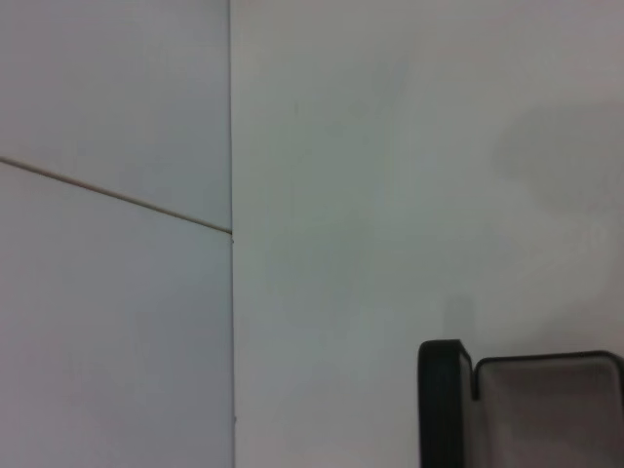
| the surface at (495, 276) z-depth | 29.1 cm |
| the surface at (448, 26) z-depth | 35.3 cm |
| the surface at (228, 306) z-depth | 41.9 cm |
